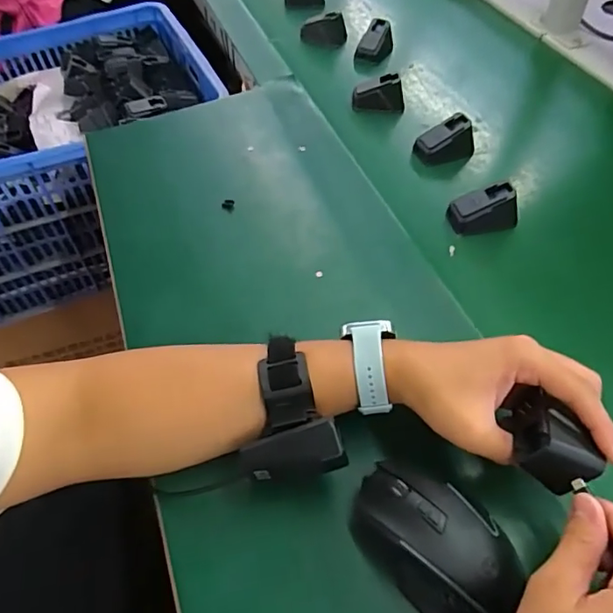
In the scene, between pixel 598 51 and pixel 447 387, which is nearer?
pixel 447 387

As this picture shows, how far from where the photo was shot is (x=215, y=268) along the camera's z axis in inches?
20.21

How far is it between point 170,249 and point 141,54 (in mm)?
563

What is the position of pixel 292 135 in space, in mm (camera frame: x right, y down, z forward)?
(-18, -212, 631)

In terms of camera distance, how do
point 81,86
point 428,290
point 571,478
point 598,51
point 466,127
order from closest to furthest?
point 571,478 < point 428,290 < point 466,127 < point 598,51 < point 81,86

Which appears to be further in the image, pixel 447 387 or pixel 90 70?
pixel 90 70

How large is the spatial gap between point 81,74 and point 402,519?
87.0 centimetres

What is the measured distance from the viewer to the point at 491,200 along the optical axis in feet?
1.74

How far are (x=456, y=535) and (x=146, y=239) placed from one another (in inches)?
15.37

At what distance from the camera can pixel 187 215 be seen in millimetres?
555

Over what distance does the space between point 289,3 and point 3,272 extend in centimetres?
66.2

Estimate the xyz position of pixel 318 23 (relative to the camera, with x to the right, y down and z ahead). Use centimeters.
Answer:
(1.8, -43.9, 78.6)

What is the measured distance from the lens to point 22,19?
1.09 m

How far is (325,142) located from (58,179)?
15.58 inches

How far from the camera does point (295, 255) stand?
52.3 cm

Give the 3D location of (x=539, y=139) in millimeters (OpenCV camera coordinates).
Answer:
(334, -242, 741)

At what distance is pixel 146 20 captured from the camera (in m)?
0.95

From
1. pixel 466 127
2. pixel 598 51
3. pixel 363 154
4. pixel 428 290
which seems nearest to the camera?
pixel 428 290

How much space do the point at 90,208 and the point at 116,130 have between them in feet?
0.55

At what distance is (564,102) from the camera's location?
74.5cm

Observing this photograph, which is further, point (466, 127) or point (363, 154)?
point (363, 154)

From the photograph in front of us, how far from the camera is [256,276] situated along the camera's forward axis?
0.51 meters

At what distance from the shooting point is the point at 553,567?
29.5 cm
